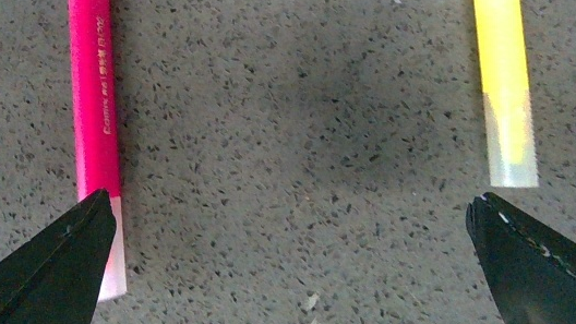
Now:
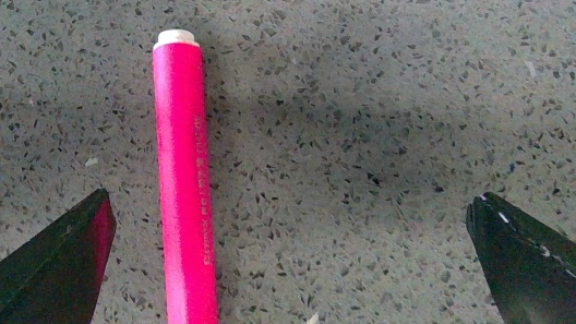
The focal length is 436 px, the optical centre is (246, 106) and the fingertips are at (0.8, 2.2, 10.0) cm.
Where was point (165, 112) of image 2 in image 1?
[72, 15]
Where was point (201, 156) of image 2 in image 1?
[103, 49]
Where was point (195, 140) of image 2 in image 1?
[97, 36]
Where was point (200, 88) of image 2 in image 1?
out of view
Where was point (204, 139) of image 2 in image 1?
[106, 37]
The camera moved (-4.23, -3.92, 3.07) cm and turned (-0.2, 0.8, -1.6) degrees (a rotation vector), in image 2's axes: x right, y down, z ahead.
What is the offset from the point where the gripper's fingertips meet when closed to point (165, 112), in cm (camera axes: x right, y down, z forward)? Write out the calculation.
In image 1: (72, 15)
Lens distortion: small
Corrected for the turn = (72, 15) rotated by (0.2, -0.8, 1.6) degrees = (67, 8)
Disparity in y = 8 - 112 = -104 px
Pixels from centre = 8 - 106 = -98 px
Depth = (focal length * move down - pixels from centre * move ahead) / disparity = (436 * (-3.92) - (-98) * 3.07) / (-104) = (-1709.12 - (-300.86)) / (-104) = -1408.26 / (-104) = 13.5 cm
Right of the camera = (x - centre x) * depth / focal length = (165 - 246) * 13.5 / 436 = -2.5 cm
Down from the camera = (y - centre y) * depth / focal length = (112 - 106) * 13.5 / 436 = 0.2 cm
Offset = (right, down, depth) - fingertips = (-2.5, 0.2, 13.5) - (0.8, 2.2, 10.0) = (-3.3, -2.0, 3.5) cm
Between the fingers? no
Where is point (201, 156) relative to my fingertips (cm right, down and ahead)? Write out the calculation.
In image 1: (103, 49)
Lens distortion: small
Corrected for the turn = (103, 49) rotated by (0.2, -0.8, 1.6) degrees = (98, 43)
Disparity in y = 43 - 156 = -113 px
Pixels from centre = 43 - 106 = -63 px
Depth = (focal length * move down - pixels from centre * move ahead) / disparity = (436 * (-3.92) - (-63) * 3.07) / (-113) = (-1709.12 - (-193.41)) / (-113) = -1515.71 / (-113) = 13.4 cm
Right of the camera = (x - centre x) * depth / focal length = (201 - 246) * 13.4 / 436 = -1.4 cm
Down from the camera = (y - centre y) * depth / focal length = (156 - 106) * 13.4 / 436 = 1.5 cm
Offset = (right, down, depth) - fingertips = (-1.4, 1.5, 13.4) - (0.8, 2.2, 10.0) = (-2.2, -0.7, 3.4) cm
Between the fingers? no
